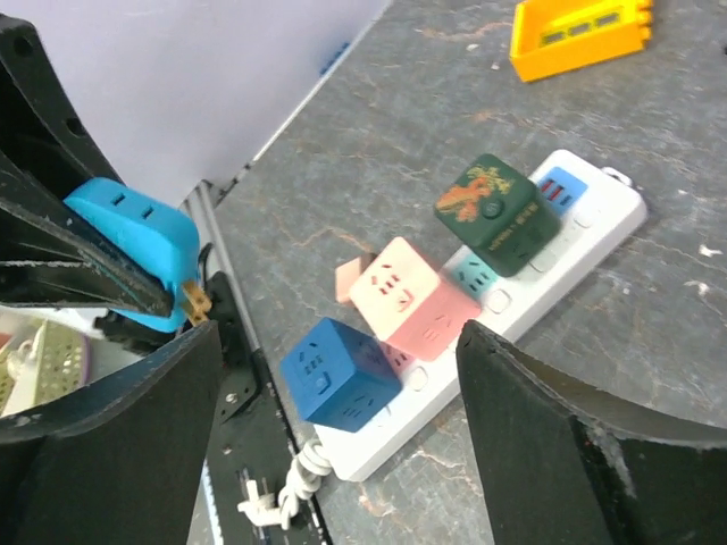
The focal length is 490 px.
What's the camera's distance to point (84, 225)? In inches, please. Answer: 7.3 in.
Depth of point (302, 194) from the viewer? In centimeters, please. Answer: 60.2 cm.
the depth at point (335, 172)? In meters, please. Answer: 0.578 m.
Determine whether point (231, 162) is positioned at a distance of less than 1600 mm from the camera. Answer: Yes.
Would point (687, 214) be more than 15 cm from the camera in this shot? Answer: Yes.
